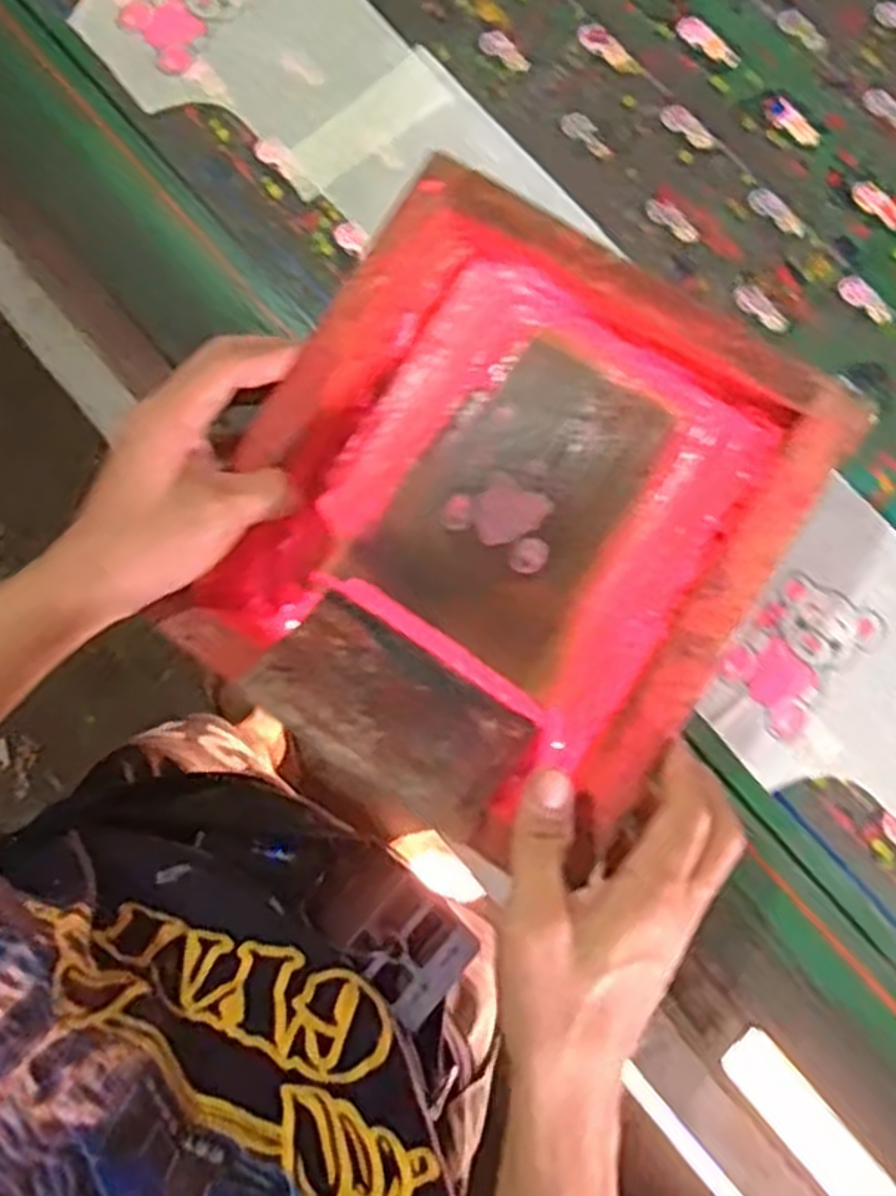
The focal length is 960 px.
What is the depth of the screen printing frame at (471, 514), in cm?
45.7
